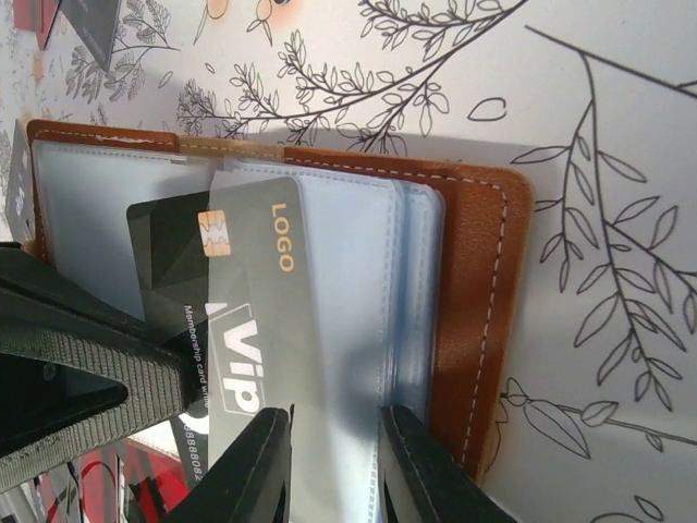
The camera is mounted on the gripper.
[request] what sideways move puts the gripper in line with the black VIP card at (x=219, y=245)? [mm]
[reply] left: 30 mm
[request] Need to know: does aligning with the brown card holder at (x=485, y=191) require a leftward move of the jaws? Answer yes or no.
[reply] no
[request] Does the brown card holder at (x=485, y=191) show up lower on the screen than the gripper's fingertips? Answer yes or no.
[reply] no
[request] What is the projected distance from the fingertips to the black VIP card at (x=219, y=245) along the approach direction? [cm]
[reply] roughly 3 cm
